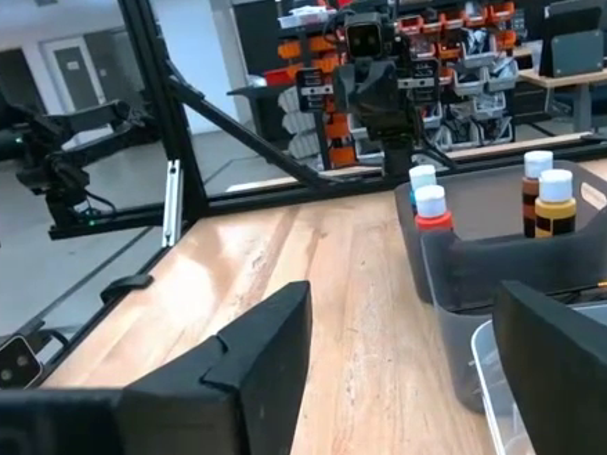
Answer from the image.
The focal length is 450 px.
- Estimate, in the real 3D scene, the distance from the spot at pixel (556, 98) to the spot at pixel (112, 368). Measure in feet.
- Just about 9.3 feet.
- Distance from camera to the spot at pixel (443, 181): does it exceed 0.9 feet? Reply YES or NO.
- YES
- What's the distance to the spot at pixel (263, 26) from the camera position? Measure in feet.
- Somewhere near 10.8 feet.
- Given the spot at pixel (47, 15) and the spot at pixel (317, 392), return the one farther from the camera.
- The spot at pixel (47, 15) is the more distant one.
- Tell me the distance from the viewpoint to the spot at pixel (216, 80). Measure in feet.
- The camera is 13.5 feet from the spot at pixel (216, 80).
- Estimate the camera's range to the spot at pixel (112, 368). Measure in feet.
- It's roughly 1.4 feet from the lens.
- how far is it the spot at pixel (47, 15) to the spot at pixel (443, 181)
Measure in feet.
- roughly 14.9 feet
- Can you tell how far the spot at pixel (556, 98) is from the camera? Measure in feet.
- I'd estimate 8.2 feet.
